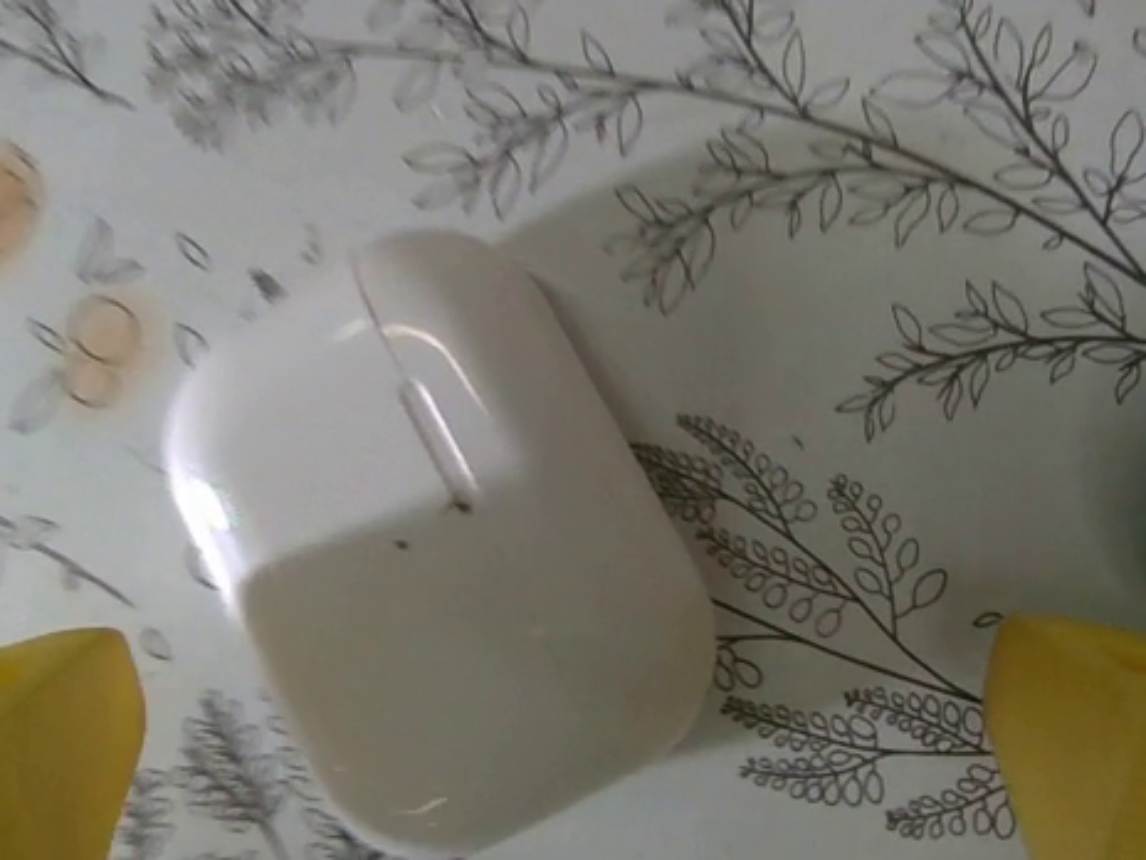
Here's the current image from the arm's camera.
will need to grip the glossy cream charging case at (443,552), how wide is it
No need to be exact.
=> I'd put it at 42 millimetres.
